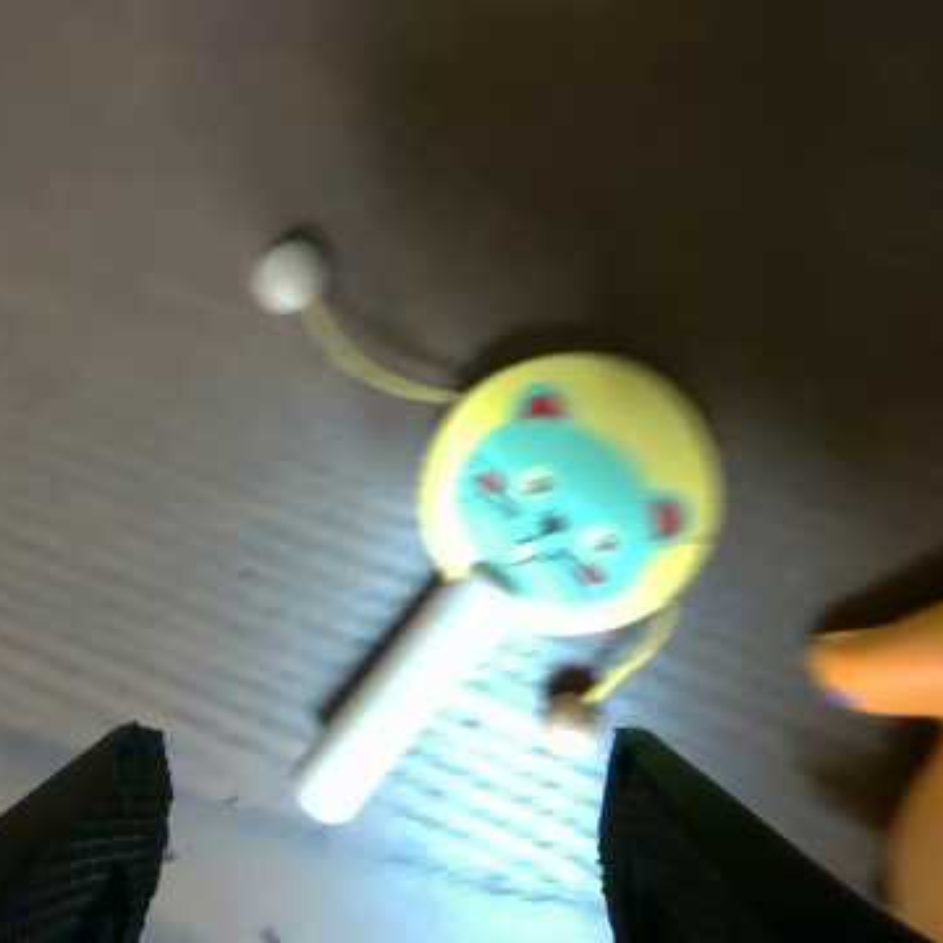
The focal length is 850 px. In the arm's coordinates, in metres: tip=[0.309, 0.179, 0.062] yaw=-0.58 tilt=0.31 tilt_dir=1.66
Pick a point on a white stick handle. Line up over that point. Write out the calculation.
White stick handle: at (407, 700)
Going straight down, the gripper lands at: (436, 579)
Error right in the picture ≈ -0.005 m
Error up in the picture ≈ -0.025 m
Picture right, in the arm's axes = (cos(yaw), sin(yaw)) = (cos(-0.58), sin(-0.58)) = (0.836, -0.548)
Picture up, in the arm's axes = (-sin(yaw), cos(yaw)) = (0.548, 0.836)
Move = error right * picture right + error up * picture up = -0.005 * (0.836, -0.548) + (-0.025) * (0.548, 0.836) = (-0.018, -0.018) m
New position = tip + move = (0.309, 0.179) + (-0.018, -0.018) = (0.291, 0.161) m
Length of the move = sqrt((-0.018)^2 + (-0.018)^2) = 0.025 m
Lined up before moving (within 0.02 m)? 0.025 >= 0.02, so no
